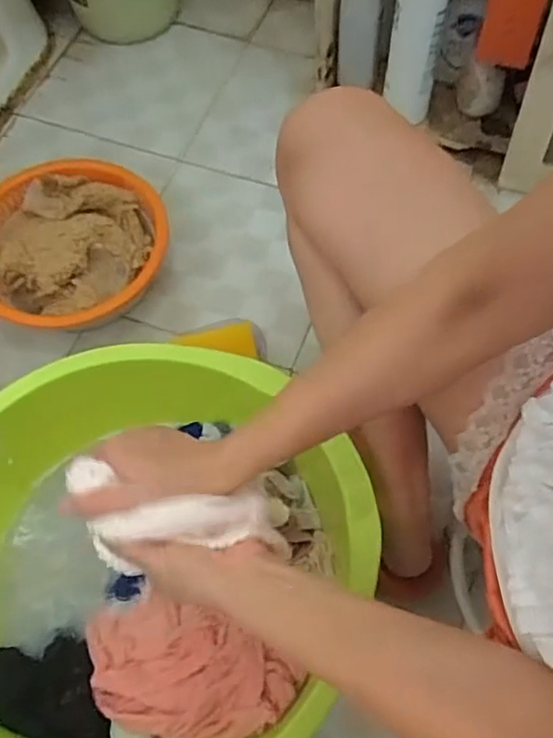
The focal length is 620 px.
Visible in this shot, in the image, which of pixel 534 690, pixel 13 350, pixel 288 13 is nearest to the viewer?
pixel 534 690

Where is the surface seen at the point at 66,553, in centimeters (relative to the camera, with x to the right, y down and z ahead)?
(-23.4, 20.8, 68.1)

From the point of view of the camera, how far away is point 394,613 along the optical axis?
383 millimetres

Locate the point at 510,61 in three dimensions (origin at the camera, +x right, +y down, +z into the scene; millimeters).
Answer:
(313, -404, 856)

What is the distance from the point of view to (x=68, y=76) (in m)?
1.124

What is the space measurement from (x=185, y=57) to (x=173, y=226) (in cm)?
37.3

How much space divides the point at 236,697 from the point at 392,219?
1.436 ft

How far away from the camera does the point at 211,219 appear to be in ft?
3.190

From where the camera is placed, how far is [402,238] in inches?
21.14

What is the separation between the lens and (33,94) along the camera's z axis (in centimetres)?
108.6

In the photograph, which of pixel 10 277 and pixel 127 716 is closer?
pixel 127 716

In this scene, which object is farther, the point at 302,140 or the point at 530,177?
the point at 530,177

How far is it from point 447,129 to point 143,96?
1.664 feet

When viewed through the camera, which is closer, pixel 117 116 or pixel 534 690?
pixel 534 690

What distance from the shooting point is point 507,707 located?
0.316m

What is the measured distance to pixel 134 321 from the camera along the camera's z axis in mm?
882

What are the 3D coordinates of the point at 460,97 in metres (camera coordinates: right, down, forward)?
(0.291, -0.421, 1.012)

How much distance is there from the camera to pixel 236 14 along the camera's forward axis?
1.186 m

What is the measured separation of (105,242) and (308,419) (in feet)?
1.746

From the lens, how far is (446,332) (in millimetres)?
403

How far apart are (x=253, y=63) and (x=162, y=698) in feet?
3.389

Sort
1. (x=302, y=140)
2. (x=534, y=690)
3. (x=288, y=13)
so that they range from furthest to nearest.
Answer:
(x=288, y=13), (x=302, y=140), (x=534, y=690)

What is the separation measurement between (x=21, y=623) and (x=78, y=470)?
29.8 cm
